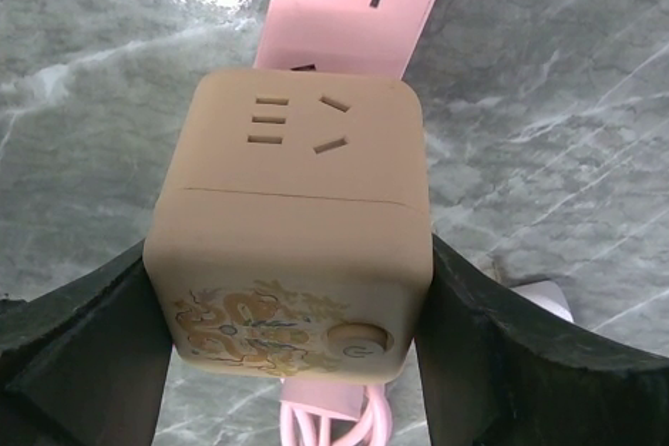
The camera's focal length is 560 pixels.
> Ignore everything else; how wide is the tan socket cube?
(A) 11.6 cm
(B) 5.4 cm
(B)
